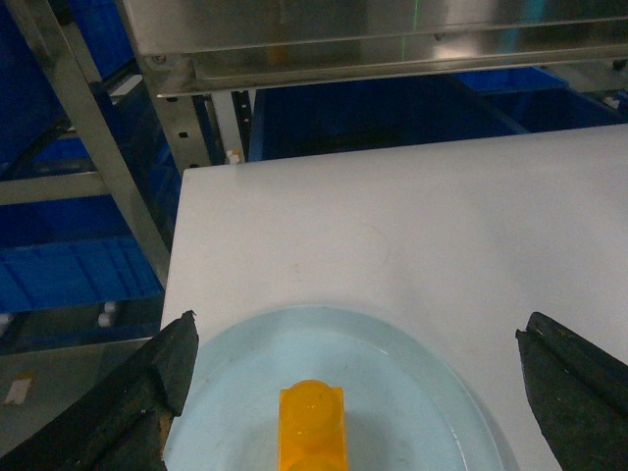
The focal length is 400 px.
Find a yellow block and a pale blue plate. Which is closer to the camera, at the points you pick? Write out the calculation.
Yellow block: pixel (312, 430), depth ≈ 16.6 cm
Pale blue plate: pixel (431, 358), depth ≈ 23.2 cm
Compare the depths: 16.6 < 23.2
Answer: yellow block
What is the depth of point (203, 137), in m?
0.497
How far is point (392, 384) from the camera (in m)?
0.228
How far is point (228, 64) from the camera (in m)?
0.323
